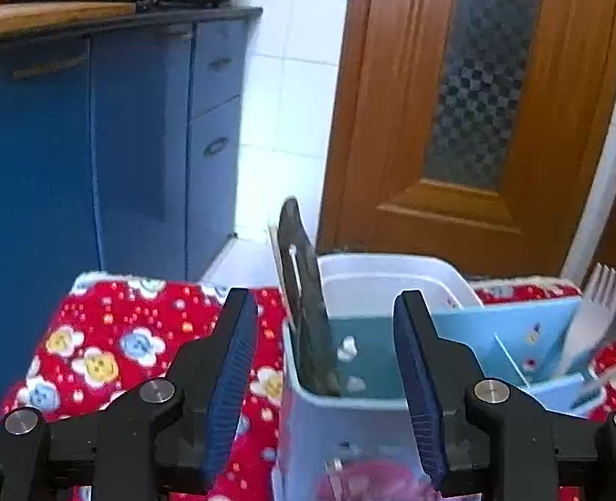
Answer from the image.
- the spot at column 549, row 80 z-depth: 47.2 in
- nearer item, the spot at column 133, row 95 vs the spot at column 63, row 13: the spot at column 63, row 13
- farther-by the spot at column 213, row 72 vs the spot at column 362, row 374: 33.8 in
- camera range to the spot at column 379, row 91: 52.1 in
